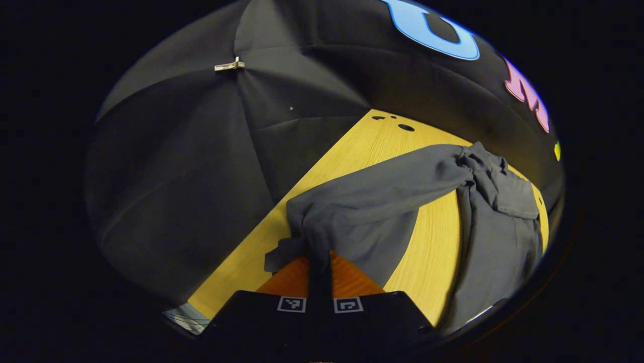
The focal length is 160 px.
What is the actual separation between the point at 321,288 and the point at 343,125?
1.990 ft

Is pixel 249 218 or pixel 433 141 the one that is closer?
pixel 433 141

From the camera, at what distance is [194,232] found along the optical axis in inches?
15.23

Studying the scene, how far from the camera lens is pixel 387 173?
0.232 m

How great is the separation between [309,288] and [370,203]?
0.137m

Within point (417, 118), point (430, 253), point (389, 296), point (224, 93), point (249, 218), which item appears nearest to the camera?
point (389, 296)

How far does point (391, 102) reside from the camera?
0.481 meters

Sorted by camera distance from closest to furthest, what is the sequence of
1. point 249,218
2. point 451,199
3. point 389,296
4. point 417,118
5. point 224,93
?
point 389,296, point 451,199, point 224,93, point 417,118, point 249,218

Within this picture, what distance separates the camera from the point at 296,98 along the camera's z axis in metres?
0.466

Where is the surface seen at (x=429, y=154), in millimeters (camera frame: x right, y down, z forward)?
(224, -74, 275)

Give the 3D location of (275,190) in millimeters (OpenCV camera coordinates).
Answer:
(-192, 23, 654)

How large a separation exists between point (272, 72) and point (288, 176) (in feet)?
1.474

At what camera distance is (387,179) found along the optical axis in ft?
0.733

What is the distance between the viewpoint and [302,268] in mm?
106

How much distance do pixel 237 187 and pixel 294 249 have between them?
454 millimetres

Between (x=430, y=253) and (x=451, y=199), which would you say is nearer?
(x=430, y=253)

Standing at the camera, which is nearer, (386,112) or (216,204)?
(216,204)

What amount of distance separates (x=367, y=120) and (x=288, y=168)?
0.352m

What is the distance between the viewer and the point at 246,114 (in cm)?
42.6

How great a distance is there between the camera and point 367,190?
0.205m

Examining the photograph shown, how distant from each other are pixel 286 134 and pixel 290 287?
1.762ft

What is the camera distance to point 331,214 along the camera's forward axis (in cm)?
17.3

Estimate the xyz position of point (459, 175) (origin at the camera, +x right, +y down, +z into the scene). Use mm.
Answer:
(273, -23, 232)
